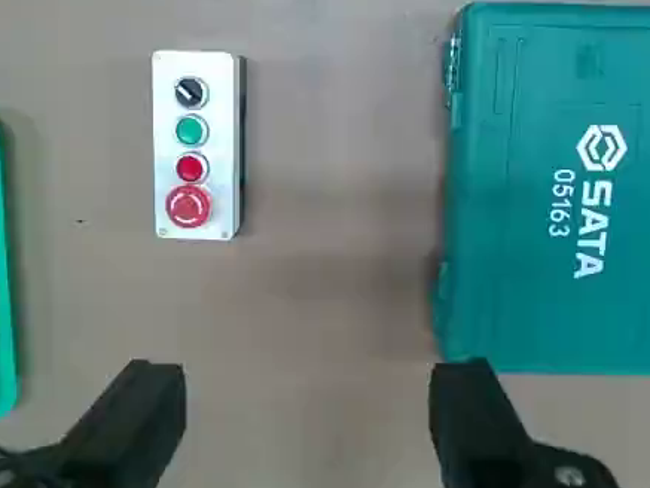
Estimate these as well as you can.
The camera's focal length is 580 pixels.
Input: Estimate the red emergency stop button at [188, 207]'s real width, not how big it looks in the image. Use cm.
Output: 3.9 centimetres
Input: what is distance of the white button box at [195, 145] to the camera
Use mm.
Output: 508 millimetres
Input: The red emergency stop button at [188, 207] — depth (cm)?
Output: 50.7 centimetres
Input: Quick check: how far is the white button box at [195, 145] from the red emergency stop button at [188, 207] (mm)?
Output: 56 millimetres
